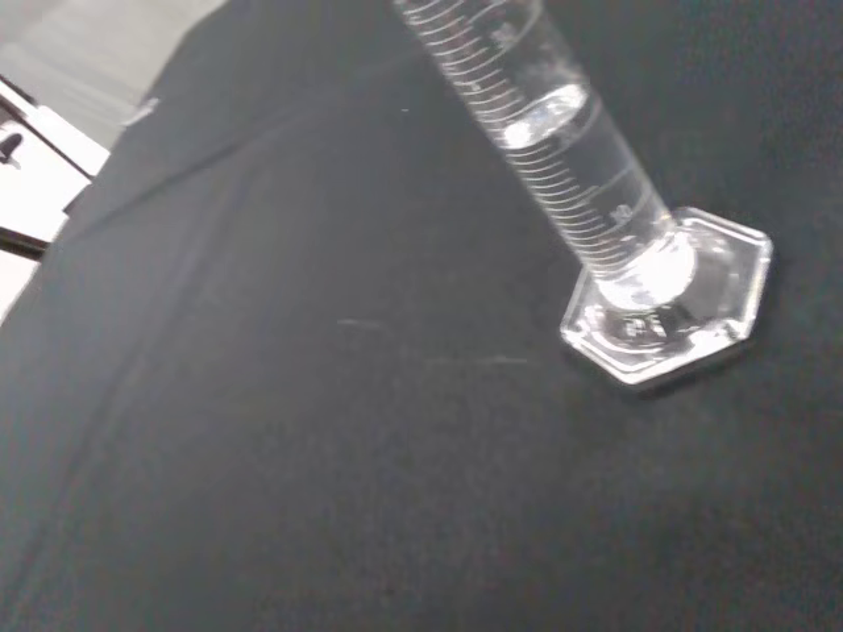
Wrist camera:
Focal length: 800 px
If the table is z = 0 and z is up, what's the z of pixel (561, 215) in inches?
around 2.0 inches

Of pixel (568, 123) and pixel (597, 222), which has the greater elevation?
pixel (568, 123)

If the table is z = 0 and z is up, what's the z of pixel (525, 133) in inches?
around 3.0 inches

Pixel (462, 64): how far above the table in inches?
around 3.9 inches

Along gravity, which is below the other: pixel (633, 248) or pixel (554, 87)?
pixel (633, 248)

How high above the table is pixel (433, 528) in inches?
around 0.0 inches

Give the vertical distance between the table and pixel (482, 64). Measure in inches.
around 3.9 inches

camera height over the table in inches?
around 6.9 inches

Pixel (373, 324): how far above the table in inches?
around 0.0 inches

